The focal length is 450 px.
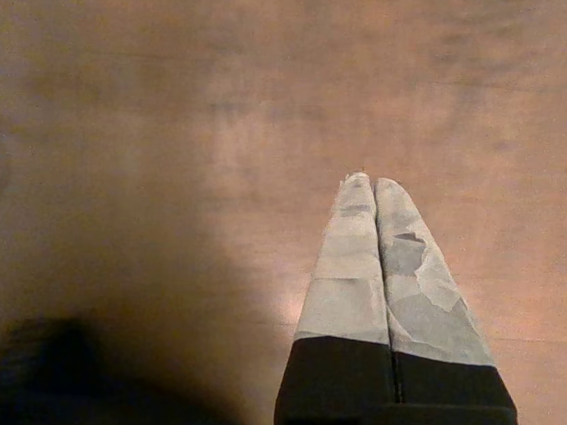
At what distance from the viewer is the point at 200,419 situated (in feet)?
2.05

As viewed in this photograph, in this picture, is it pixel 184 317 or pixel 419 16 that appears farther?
pixel 184 317

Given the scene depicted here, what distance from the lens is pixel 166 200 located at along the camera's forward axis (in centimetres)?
55.6

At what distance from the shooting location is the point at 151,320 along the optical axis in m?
0.60

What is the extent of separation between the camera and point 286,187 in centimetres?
53.7

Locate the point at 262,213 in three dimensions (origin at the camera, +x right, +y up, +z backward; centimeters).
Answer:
(-2.4, -0.1, -54.9)

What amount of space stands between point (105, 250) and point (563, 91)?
583mm

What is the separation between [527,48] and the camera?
0.47 meters

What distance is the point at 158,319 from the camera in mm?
604

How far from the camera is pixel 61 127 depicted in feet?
1.78

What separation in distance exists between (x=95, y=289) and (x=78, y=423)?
8.54 inches

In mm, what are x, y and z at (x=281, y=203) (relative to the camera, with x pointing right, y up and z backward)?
(-1, 10, -543)

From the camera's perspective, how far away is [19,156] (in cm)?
55.6

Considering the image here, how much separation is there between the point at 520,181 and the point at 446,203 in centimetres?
9.2

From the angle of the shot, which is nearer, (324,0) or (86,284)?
(324,0)

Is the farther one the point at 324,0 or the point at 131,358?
the point at 131,358

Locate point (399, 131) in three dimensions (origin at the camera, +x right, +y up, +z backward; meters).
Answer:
(0.135, 0.094, -0.507)

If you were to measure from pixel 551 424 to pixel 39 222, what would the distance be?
0.74m

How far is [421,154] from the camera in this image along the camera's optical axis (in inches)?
20.13

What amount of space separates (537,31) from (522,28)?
18mm

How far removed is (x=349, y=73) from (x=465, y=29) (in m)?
0.14
